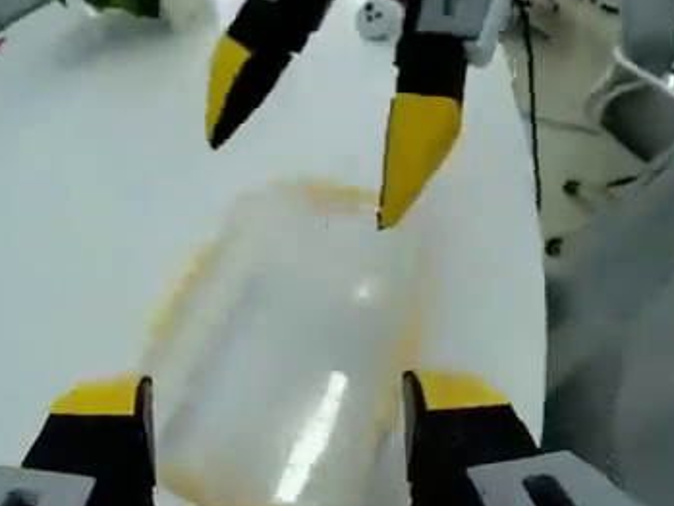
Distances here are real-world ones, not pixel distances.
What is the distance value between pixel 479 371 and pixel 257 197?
0.216 m

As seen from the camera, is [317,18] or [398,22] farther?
[398,22]

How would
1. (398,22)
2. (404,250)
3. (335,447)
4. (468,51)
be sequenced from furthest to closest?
(398,22) > (404,250) > (335,447) > (468,51)

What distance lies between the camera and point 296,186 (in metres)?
0.339

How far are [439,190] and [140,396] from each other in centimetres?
29.8

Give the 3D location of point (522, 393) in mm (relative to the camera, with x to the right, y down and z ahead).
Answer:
(119, 92, 232)

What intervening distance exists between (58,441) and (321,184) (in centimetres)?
29.5

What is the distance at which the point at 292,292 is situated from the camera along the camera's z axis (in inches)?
10.83

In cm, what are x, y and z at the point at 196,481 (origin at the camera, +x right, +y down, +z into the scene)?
(-7.1, 13.0, 19.2)

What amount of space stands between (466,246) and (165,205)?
24.5 centimetres

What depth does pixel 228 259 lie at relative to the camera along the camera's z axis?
290 millimetres

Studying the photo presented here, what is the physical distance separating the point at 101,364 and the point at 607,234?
35.4 cm

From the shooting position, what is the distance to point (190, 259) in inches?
11.29

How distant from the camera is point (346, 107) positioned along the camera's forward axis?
0.418 metres

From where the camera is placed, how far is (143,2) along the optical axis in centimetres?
50.4

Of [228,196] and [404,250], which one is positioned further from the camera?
[228,196]

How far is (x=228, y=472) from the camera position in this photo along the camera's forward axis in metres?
0.199

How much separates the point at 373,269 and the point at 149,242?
6.73 inches

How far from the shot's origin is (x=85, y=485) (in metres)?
0.056

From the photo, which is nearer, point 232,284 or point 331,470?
point 331,470

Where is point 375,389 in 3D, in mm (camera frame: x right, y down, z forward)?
(25, 82, 236)

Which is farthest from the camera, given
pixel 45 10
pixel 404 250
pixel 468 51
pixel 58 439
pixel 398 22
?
pixel 45 10

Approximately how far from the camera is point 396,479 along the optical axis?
201 millimetres
